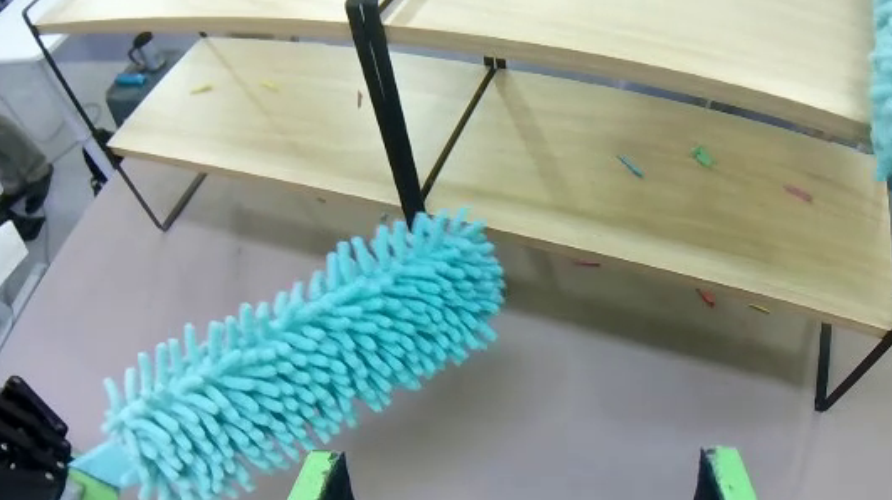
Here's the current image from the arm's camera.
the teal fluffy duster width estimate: 91 mm
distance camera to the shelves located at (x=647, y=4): 333 mm
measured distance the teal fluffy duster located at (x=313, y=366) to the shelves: 298 mm
